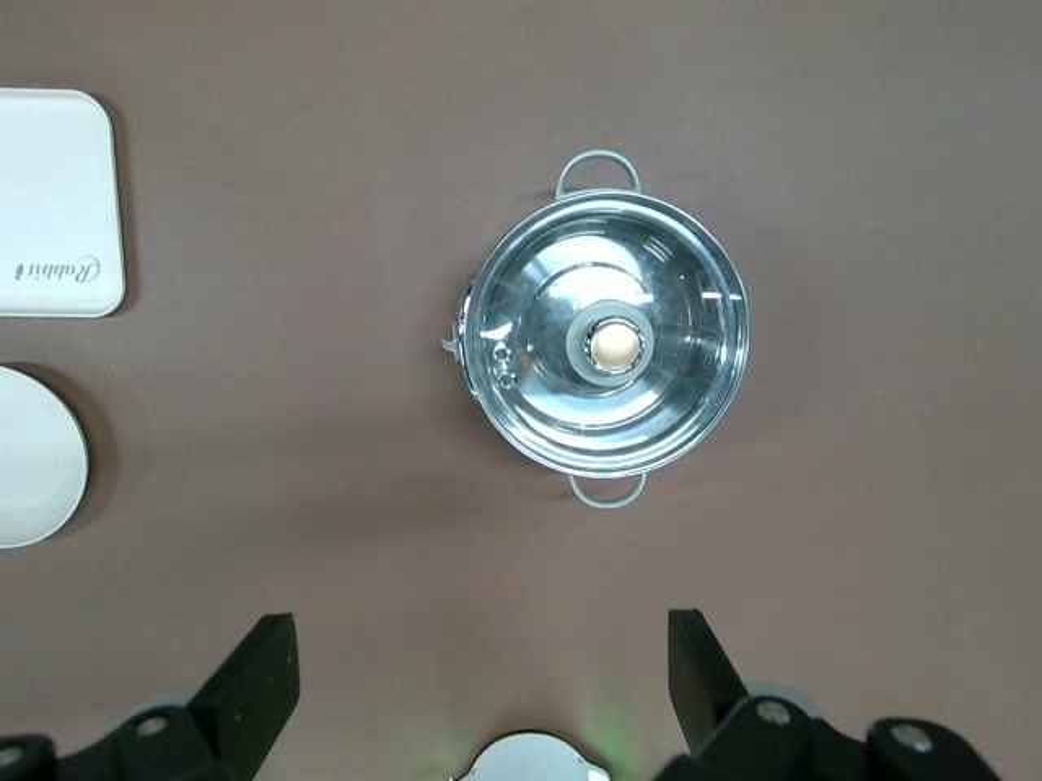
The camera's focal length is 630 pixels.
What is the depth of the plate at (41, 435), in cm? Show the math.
Physical size ≈ 16.3 cm
Opposite edges: (43, 386), (43, 537)
Size in the image = 537 - 386 = 151 px
Depth = focal length · physical size / size in the image = 630 · 16.3 / 151 = 68.0 cm
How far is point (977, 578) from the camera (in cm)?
71.4
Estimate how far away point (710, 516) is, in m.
0.70
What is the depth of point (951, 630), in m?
0.72
